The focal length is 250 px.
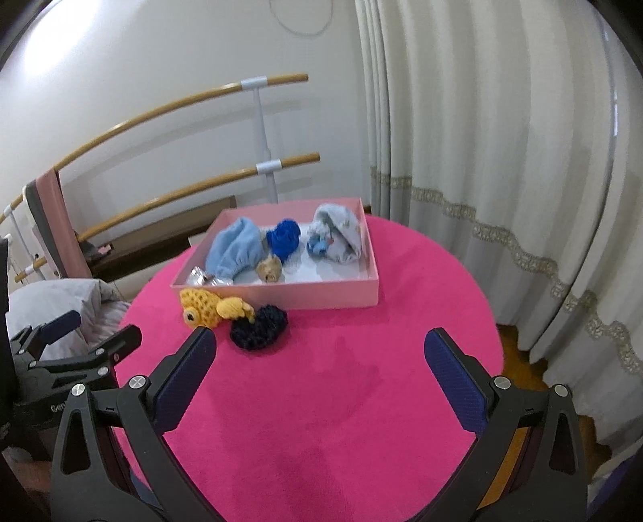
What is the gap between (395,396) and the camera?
0.677ft

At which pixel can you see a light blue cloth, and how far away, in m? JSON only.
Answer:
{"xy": [235, 249], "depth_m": 0.366}

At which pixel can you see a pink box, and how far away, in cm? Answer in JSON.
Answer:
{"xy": [281, 295], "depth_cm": 30.0}

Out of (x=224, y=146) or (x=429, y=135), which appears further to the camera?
(x=224, y=146)

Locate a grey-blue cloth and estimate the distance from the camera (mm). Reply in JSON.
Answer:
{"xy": [340, 233], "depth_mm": 353}

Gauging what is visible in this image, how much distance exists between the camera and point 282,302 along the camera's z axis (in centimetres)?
30.8

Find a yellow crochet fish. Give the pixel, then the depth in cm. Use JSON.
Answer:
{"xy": [209, 309], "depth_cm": 28.0}

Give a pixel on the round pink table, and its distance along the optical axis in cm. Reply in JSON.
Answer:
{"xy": [342, 402], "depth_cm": 21.0}

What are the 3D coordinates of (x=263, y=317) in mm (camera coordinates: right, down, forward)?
(-65, 67, 277)

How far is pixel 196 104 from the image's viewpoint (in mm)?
1138

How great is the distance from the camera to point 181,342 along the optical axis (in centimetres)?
28.9

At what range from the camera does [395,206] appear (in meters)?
1.495

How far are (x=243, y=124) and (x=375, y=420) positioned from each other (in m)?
1.594

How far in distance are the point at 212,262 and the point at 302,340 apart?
0.208 m

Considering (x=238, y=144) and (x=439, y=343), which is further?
(x=238, y=144)

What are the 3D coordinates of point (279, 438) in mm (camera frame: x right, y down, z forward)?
(-37, 166, 185)

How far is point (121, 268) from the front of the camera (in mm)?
1166

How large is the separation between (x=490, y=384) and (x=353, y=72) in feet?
6.098

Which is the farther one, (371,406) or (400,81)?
(400,81)

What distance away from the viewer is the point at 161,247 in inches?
47.57

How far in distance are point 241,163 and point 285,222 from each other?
1277 mm

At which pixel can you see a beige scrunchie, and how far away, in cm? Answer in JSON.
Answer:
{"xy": [271, 269], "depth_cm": 34.4}

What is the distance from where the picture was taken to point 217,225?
47.1 cm
